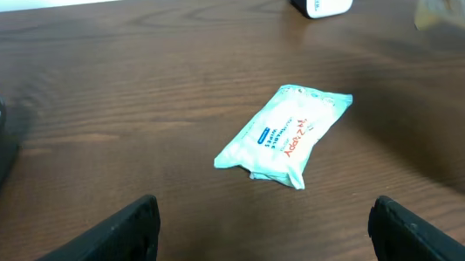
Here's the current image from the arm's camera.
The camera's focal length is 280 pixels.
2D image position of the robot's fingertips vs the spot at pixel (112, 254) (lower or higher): higher
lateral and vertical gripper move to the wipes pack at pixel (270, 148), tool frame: 1cm right / 6cm down
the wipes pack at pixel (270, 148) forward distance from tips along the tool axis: 13cm
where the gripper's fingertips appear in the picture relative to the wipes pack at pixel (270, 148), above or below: below
